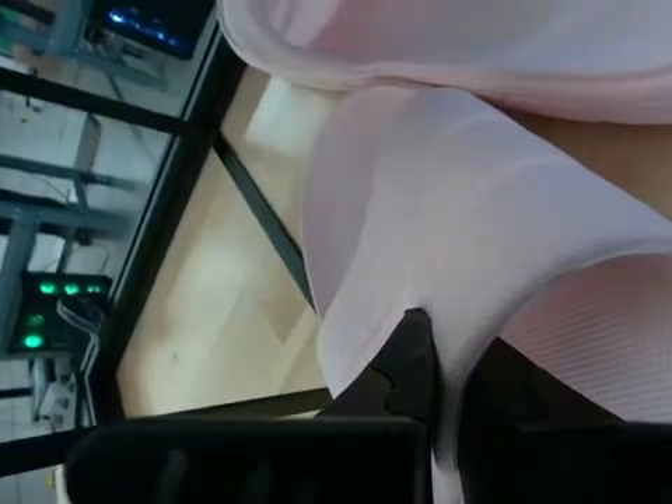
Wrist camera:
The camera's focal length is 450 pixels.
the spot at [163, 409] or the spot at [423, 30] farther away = spot at [163, 409]
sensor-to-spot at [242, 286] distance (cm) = 24.8
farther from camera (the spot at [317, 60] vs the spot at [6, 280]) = spot at [6, 280]
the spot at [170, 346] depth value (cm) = 30.3
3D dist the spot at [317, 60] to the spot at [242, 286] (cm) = 12.0
